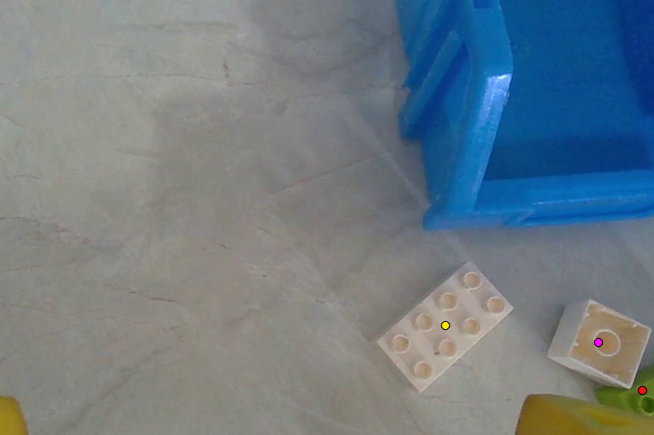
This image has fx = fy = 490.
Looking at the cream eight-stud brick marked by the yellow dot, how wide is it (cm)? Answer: 3.2 cm
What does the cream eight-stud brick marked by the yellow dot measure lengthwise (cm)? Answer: 6.3 cm
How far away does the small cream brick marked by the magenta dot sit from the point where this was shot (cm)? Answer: 23.3 cm
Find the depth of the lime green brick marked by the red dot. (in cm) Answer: 23.0 cm
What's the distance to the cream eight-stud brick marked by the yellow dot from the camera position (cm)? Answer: 23.8 cm
